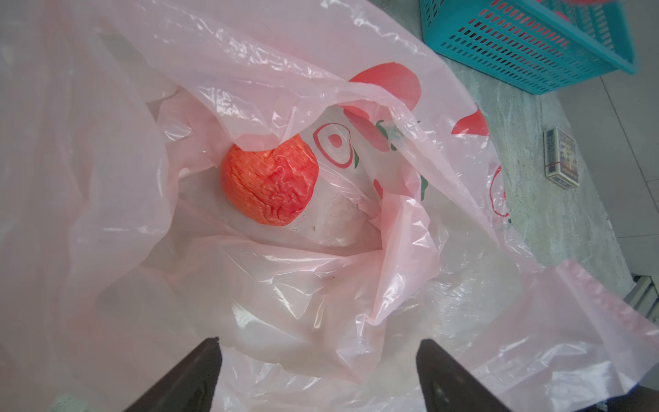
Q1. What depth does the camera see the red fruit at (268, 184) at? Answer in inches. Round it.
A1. about 6 in

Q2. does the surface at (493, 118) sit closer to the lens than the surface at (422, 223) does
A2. nope

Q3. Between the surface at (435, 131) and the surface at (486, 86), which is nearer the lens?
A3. the surface at (435, 131)

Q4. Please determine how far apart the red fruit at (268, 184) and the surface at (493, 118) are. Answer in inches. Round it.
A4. about 15 in

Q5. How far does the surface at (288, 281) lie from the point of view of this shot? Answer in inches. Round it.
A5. about 8 in

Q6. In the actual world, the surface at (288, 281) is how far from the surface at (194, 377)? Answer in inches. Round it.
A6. about 5 in

